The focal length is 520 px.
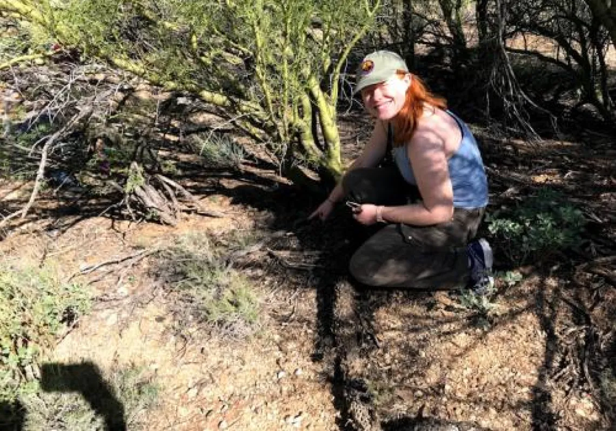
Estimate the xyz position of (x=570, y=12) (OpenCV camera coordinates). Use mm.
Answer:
(2214, -1713, 4391)

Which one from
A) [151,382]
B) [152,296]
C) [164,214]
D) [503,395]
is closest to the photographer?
[503,395]

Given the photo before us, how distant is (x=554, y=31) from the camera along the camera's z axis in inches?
186

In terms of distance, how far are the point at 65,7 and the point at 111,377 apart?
1.84 meters

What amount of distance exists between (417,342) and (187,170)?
250 centimetres

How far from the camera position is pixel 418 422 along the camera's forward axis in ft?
7.04

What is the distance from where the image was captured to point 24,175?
14.0 feet

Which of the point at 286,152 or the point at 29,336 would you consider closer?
the point at 29,336

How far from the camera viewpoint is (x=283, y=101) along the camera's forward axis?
2.98 m

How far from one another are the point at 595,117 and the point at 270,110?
3.68 meters

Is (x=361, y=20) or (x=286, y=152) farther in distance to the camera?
(x=286, y=152)

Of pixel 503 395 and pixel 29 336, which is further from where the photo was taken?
pixel 29 336

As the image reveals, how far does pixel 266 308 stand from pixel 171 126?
1.74 m

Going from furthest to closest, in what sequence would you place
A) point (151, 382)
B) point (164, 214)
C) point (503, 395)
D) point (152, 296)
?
point (164, 214), point (152, 296), point (151, 382), point (503, 395)

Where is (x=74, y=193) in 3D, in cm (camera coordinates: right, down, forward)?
(-192, -18, 428)

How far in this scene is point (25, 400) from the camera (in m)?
2.54

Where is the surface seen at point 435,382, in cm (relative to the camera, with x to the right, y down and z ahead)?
(57, 75, 235)

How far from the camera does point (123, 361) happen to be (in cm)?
279

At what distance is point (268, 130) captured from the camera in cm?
324

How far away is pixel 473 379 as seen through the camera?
2334mm

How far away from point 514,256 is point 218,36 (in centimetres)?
205

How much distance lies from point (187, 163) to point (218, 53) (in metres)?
1.49

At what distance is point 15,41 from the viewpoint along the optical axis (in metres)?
2.59
